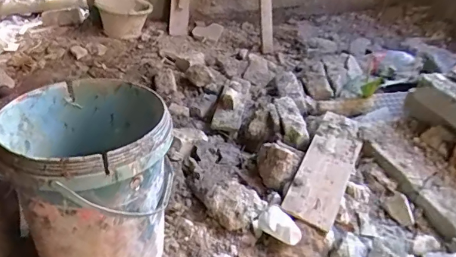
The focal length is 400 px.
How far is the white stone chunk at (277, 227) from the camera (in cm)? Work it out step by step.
Edge pixels: (262, 211), (297, 243)
True size ≈ 11.3 cm
Apparent size = sqrt((297 - 262)^2 + (243 - 211)^2) = 47 px
Distance from the camera = focal length * true size / apparent size = 400 * 11.3 / 47 = 96.2 cm
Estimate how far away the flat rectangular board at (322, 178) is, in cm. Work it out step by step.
Edge pixels: (348, 117), (303, 221)
True size ≈ 30.8 cm
Apparent size = sqrt((348 - 303)^2 + (221 - 117)^2) = 113 px
Distance from the camera = focal length * true size / apparent size = 400 * 30.8 / 113 = 109.0 cm
